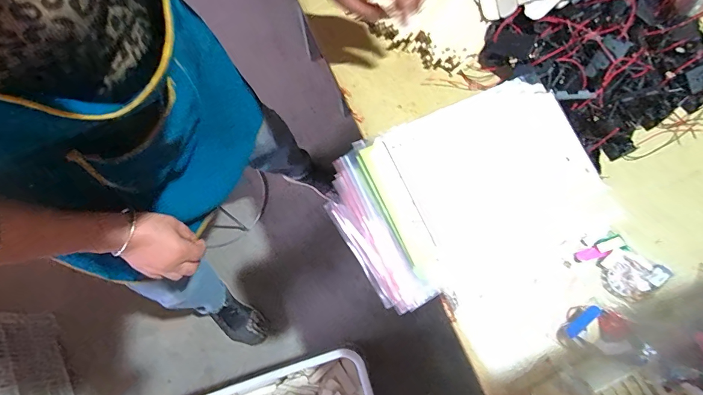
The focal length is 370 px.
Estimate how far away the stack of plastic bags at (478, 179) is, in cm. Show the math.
Endpoints: (381, 257), (581, 142)
Real size ≈ 27.5 cm
Apparent size = sqrt((581 - 381)^2 + (257 - 142)^2) = 231 px
Distance = focal length * real size / apparent size = 370 * 27.5 / 231 = 44.0 cm
